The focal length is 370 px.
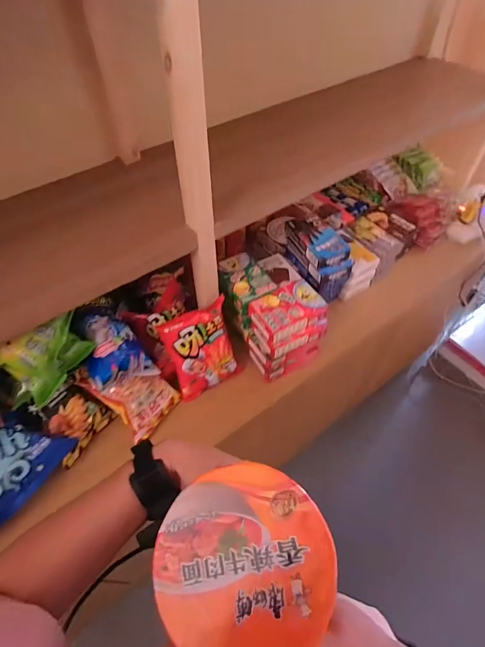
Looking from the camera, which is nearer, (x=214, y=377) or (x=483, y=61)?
(x=214, y=377)

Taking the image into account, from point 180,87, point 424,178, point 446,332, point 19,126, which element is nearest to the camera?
point 180,87

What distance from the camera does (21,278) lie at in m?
0.80

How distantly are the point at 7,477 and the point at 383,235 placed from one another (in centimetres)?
98.4

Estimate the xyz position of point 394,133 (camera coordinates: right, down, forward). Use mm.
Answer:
(440, -549, 1058)

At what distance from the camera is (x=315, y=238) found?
837 mm

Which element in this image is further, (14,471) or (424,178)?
(424,178)

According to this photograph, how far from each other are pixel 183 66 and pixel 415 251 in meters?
0.83

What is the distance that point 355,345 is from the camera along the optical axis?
3.403ft

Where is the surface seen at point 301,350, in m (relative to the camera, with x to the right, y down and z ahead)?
(0.127, 0.059, 0.793)

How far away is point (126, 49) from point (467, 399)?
1706 millimetres

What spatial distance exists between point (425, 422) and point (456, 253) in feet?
2.95

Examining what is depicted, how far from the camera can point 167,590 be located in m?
0.27

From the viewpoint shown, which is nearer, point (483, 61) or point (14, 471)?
point (14, 471)

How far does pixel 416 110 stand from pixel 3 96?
1011mm

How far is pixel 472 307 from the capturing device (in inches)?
59.54

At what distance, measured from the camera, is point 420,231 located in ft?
3.29

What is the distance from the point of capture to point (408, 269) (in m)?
1.03

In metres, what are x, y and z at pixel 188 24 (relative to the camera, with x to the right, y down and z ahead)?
(-0.058, -0.323, 0.395)

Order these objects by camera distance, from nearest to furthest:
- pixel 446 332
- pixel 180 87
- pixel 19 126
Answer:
pixel 180 87
pixel 19 126
pixel 446 332

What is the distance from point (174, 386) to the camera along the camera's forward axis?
2.538 ft

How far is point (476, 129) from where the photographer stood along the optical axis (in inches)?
40.93

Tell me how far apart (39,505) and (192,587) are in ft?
1.77
